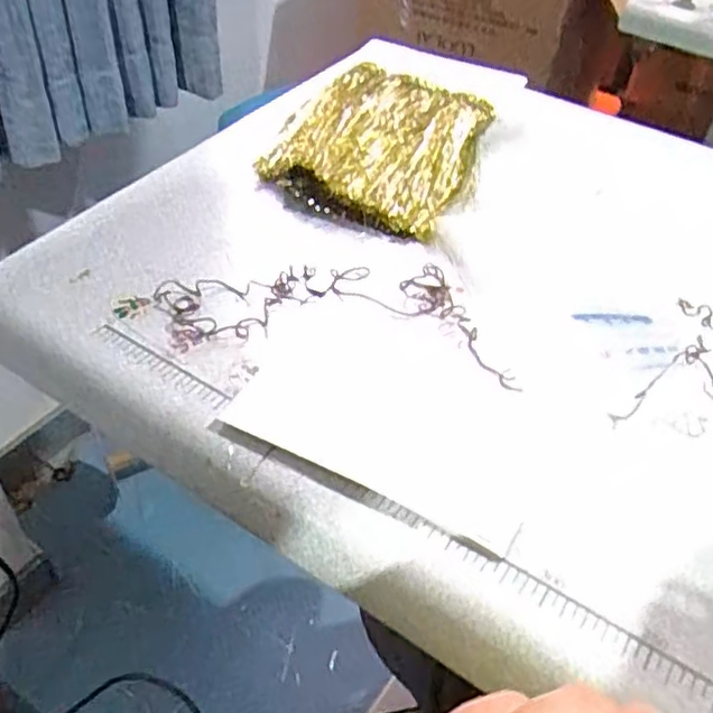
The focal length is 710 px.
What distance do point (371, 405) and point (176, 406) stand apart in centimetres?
11.3

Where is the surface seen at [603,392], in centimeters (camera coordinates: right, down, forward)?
(14.6, 2.2, 42.0)

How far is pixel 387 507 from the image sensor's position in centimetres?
36.8

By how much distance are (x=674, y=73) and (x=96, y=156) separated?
131.9 cm

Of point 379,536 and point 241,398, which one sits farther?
point 241,398

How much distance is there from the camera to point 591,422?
407 mm

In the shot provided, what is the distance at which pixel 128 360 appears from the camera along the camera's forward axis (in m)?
0.44

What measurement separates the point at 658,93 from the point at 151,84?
1.24m

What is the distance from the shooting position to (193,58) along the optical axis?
93.4cm

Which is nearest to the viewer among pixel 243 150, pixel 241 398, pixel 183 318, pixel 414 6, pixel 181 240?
pixel 241 398

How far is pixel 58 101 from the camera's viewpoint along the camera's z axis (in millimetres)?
854

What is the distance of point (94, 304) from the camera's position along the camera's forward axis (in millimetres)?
471

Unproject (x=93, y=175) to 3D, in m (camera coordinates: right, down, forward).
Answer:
(-0.335, -0.231, 0.903)

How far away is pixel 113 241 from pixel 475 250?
265 mm

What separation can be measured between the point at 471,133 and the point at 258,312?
26.3 cm

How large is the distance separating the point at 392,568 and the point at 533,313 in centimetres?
20.0

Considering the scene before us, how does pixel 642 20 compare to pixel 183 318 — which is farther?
pixel 642 20

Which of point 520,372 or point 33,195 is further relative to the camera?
point 33,195

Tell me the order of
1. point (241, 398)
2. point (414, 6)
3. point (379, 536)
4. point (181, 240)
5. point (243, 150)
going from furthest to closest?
1. point (414, 6)
2. point (243, 150)
3. point (181, 240)
4. point (241, 398)
5. point (379, 536)

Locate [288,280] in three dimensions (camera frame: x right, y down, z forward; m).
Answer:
(-0.046, -0.052, 0.484)

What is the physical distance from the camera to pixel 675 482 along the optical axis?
1.266 feet

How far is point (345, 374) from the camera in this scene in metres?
0.43

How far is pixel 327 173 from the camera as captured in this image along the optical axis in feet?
1.77
